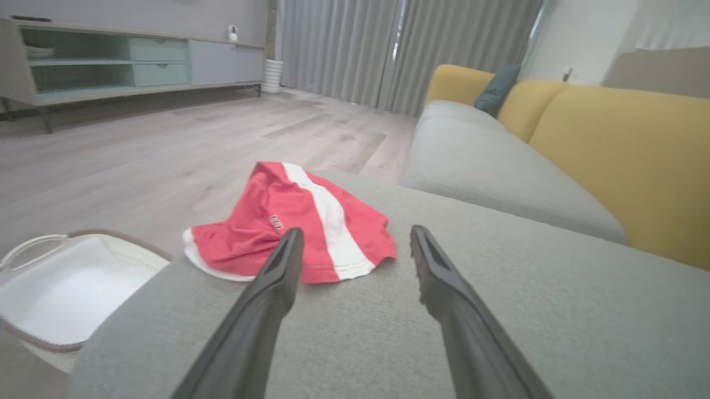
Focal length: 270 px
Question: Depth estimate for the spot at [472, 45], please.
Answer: ~3.23 metres

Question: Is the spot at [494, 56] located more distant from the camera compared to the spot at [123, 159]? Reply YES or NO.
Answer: YES

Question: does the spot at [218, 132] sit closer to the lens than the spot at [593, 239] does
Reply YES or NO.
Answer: NO

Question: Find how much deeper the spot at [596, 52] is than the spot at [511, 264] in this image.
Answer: ~1.30 metres

